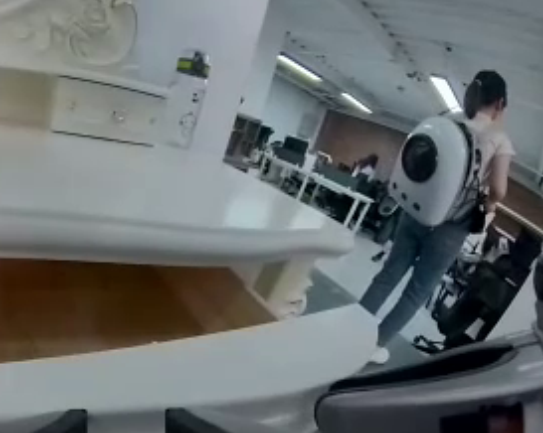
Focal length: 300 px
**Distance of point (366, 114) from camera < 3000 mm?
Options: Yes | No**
No

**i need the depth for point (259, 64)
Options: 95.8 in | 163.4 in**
163.4 in

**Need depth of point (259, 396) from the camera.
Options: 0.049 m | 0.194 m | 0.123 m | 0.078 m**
0.123 m

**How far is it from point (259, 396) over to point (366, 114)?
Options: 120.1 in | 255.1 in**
255.1 in

